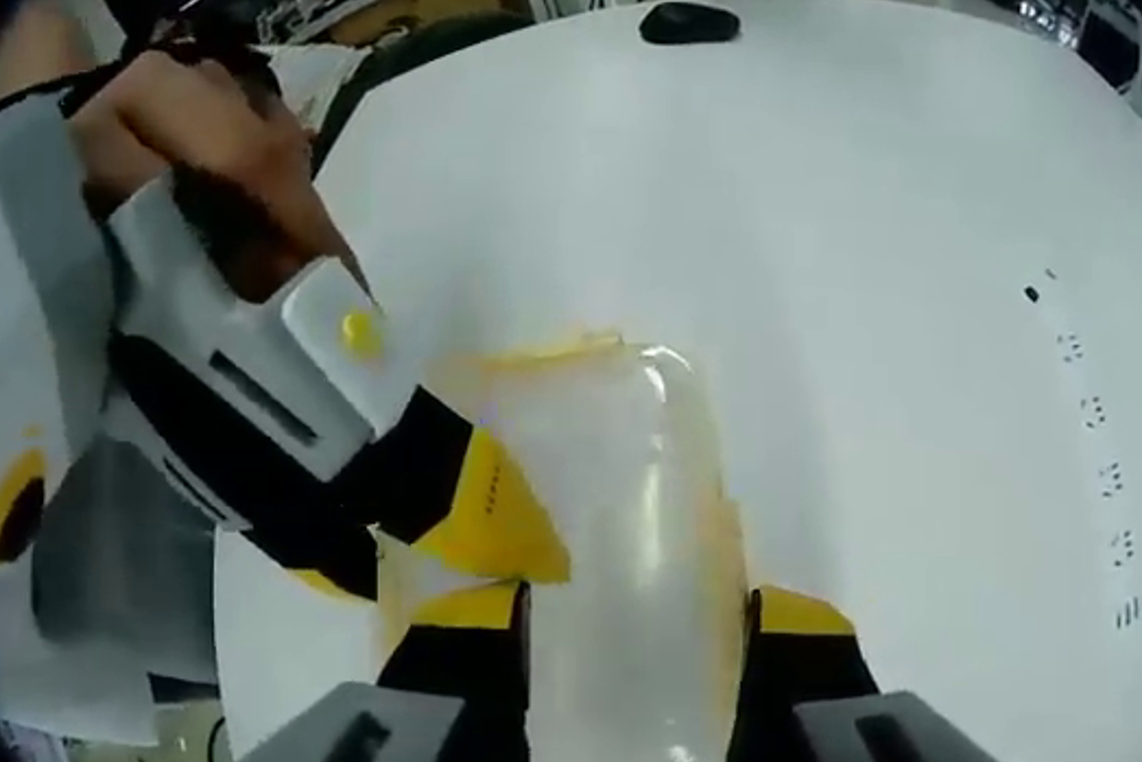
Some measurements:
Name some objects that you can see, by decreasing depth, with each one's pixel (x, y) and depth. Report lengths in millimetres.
- black office chair: [429, 42], 751 mm
- black computer mouse: [667, 22], 367 mm

